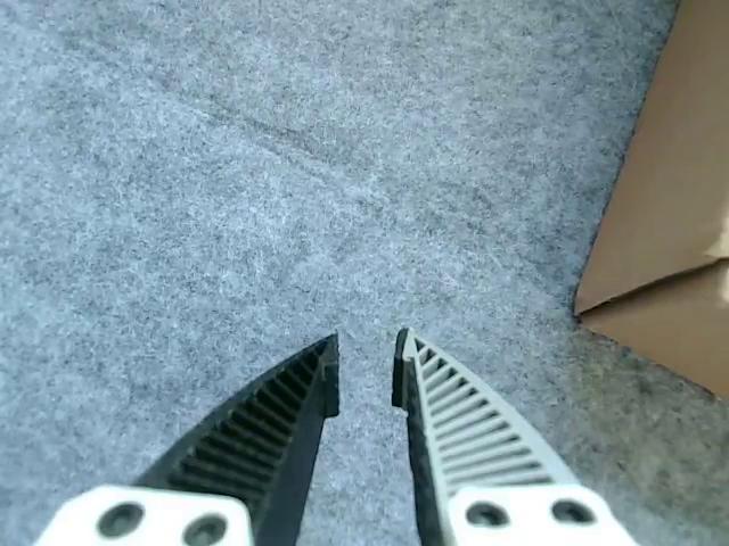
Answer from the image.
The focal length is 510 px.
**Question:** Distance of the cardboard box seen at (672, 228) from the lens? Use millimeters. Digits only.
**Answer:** 123

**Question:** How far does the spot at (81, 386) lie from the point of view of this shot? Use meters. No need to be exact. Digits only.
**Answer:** 0.14

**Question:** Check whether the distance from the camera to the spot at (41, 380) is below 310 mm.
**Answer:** Yes.

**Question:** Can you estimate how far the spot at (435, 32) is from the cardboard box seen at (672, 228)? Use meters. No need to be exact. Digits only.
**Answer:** 0.11

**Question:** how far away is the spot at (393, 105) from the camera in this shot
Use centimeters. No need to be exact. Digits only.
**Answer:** 18

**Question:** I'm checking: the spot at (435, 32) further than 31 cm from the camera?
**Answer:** No.

